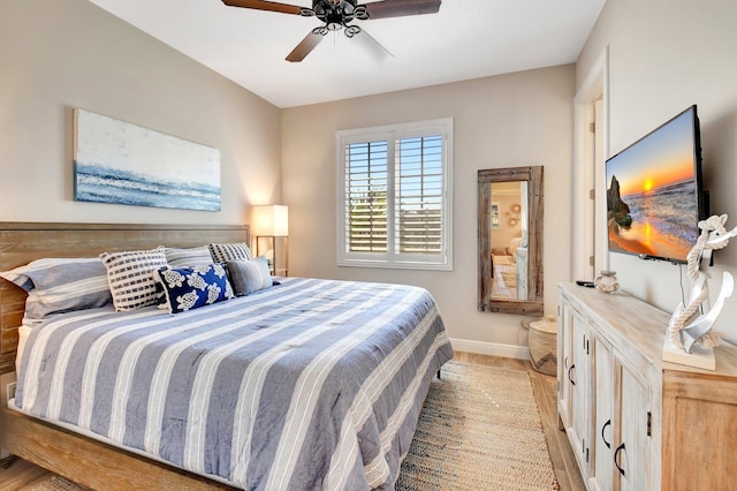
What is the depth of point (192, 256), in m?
2.662
